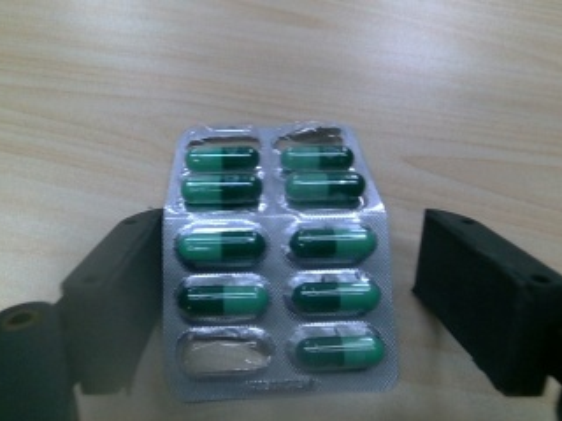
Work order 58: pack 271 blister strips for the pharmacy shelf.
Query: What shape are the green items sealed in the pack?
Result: They are elongated capsules with rounded ends.
Query: Okay, the surface at (457,279) versus the surface at (492,107): which one's closer to the camera?
Result: surface at (457,279)
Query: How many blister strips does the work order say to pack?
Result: 271 blister strips
Query: From where this photo was taken, how far away is the table located at (20,106)? Answer in centimeters. Number only.
Result: 12.8
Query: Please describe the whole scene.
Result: A silver blister pack of two-tone green capsules is on a light wood-grain surface, with one pocket near the bottom left empty. Dark gripper fingers are visible on the left and right sides of the view.
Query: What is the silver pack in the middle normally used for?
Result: Holding and protecting individual medicine doses
